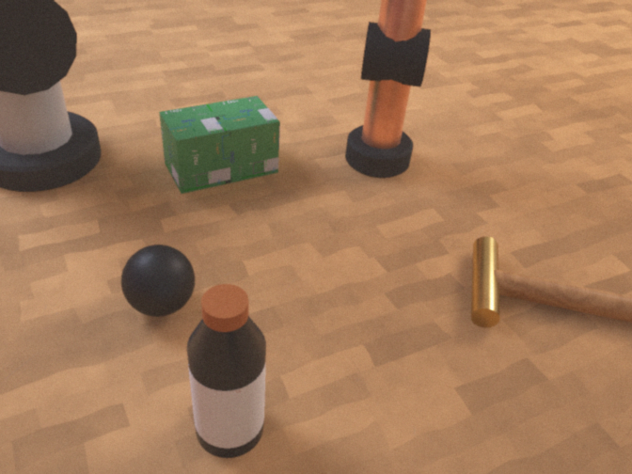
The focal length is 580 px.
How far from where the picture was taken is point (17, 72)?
596 millimetres

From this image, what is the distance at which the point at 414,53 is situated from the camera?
0.655 m

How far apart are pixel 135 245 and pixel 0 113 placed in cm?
21.7

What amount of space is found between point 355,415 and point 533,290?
0.231 meters

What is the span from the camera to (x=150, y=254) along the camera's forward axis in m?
0.516

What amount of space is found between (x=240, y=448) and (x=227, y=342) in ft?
0.372

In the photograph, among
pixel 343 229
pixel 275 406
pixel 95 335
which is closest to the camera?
pixel 275 406

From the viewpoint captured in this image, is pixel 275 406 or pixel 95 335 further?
pixel 95 335

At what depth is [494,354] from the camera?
0.545 meters

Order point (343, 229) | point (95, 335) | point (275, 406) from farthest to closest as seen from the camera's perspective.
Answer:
point (343, 229), point (95, 335), point (275, 406)

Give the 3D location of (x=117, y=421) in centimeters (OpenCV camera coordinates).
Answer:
(-15.9, 14.7, 46.2)

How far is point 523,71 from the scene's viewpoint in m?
1.047

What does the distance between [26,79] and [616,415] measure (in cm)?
65.2

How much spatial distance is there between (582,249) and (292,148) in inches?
15.11

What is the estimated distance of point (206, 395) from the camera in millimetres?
397

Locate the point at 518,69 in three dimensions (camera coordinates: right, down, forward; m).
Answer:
(0.363, -0.301, 1.052)

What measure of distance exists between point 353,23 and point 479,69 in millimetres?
280

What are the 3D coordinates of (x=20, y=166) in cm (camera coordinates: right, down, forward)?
(-33.5, -7.9, 65.5)

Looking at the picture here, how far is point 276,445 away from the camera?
18.02 inches

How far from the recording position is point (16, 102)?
0.633 metres

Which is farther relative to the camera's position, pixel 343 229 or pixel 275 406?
pixel 343 229

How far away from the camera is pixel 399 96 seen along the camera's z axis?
2.286 feet
